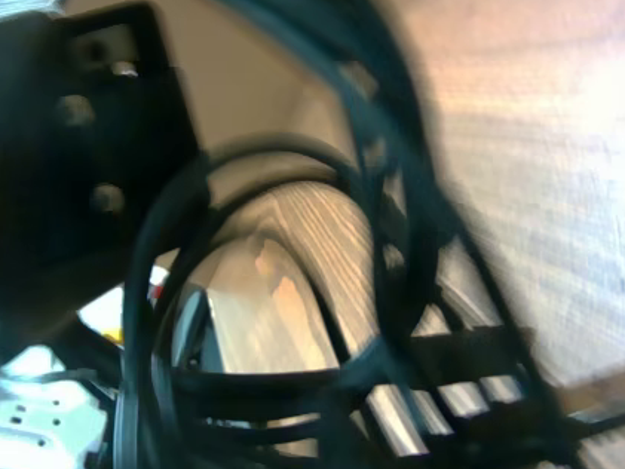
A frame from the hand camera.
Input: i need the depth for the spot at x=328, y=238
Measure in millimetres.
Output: about 538 millimetres
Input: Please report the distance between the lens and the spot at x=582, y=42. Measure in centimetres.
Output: about 32.1 centimetres
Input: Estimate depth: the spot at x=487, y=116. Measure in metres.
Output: about 0.376 metres
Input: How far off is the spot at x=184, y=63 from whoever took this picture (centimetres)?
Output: about 81.7 centimetres
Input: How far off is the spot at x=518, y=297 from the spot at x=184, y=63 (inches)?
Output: about 27.9 inches
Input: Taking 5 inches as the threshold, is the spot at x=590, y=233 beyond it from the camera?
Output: yes
